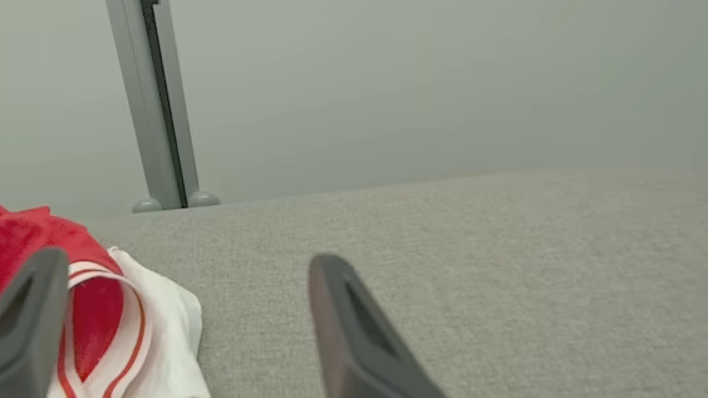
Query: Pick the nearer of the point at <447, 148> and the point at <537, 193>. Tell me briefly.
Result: The point at <537, 193>, it seems.
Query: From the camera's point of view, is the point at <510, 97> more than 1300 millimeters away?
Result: No
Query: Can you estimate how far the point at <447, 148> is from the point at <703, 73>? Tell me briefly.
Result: 260 millimeters or so.
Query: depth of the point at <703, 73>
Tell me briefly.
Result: 737 millimeters or so.
